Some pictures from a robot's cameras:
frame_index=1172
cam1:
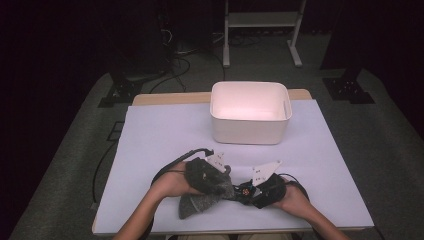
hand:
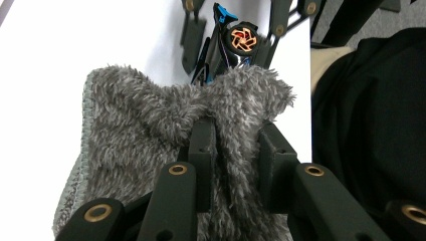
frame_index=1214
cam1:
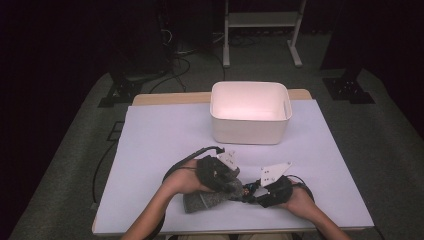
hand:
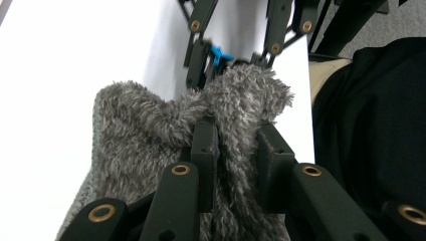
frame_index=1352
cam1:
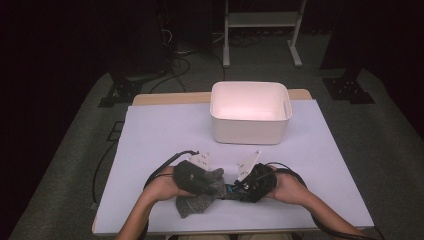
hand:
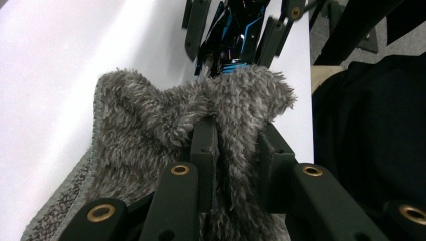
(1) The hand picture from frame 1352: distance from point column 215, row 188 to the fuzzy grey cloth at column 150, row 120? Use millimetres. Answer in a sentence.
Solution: Point column 215, row 188 and the fuzzy grey cloth at column 150, row 120 sit about 40 mm from each other.
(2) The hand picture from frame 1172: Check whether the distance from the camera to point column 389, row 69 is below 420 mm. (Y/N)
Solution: Y
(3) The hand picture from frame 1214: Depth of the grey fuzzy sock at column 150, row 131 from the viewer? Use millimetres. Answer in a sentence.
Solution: The grey fuzzy sock at column 150, row 131 appears at a camera distance of 91 mm.
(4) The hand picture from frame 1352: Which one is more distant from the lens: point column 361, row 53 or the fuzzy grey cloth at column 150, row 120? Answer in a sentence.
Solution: Between point column 361, row 53 and the fuzzy grey cloth at column 150, row 120, the one lying at greater depth is point column 361, row 53.
